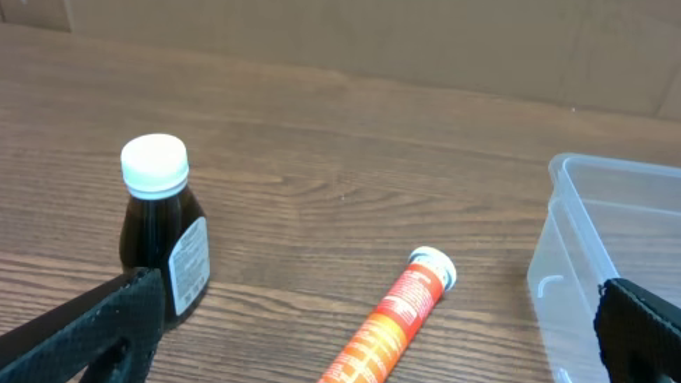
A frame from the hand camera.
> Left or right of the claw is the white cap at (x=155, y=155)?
left
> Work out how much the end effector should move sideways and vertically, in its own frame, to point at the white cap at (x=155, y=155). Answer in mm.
left: 106 millimeters, then down: 32 millimeters
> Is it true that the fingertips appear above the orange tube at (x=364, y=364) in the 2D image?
yes
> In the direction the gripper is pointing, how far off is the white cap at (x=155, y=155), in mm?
118 millimeters
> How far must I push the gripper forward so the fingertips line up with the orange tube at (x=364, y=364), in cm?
8.2 centimeters
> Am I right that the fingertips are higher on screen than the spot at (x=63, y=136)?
no
